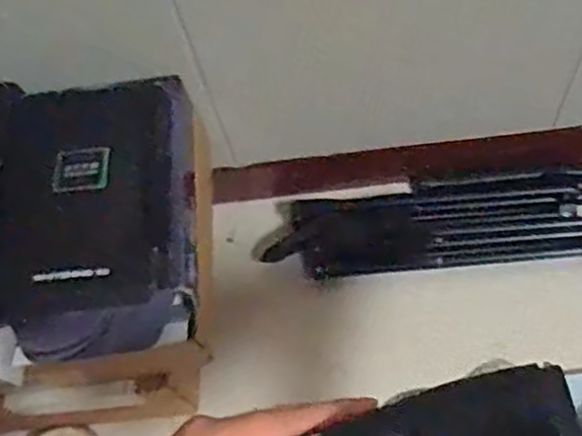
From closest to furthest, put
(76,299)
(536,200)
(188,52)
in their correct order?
(76,299), (188,52), (536,200)

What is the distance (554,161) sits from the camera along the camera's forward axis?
0.872m

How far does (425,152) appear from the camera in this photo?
2.995ft

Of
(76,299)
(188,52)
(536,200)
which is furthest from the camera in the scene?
(536,200)

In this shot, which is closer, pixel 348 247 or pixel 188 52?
pixel 188 52

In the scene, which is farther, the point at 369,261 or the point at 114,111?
the point at 369,261

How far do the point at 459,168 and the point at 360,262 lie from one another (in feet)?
0.599

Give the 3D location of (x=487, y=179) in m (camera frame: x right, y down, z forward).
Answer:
(0.260, -0.050, 0.897)

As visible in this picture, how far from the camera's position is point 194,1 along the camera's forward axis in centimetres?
64.4

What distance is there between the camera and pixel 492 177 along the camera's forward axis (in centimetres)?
89.8

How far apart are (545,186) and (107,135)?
544 mm

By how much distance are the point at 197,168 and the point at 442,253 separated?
13.47 inches

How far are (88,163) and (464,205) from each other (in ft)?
1.618

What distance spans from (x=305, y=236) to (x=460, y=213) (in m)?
0.206

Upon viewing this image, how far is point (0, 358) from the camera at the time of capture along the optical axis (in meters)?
0.598

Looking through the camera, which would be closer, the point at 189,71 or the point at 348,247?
the point at 189,71

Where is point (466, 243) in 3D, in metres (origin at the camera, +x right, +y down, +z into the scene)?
(0.230, 0.034, 0.889)

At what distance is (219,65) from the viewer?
2.292ft

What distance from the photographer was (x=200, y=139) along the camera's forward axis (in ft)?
2.442

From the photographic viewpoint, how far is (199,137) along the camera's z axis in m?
0.745

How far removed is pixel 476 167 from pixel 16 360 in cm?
59.0

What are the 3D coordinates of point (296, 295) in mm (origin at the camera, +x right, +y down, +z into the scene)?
(8, 98, 888)

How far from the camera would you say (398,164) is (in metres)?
0.919
